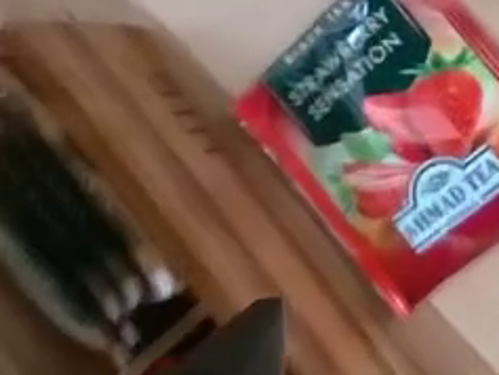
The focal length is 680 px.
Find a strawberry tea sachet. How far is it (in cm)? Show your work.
Location: (394, 112)
Edges: (316, 19), (497, 241)
Span in the image = sqrt((497 - 316)**2 + (241 - 19)**2) = 286 px
Physical span ~ 7.6 cm
Depth = focal length * physical span / span in the image = 680 * 7.6 / 286 = 18.1 cm
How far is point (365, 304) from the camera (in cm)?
19.2
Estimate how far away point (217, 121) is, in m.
0.201
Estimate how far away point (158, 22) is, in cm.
20.3
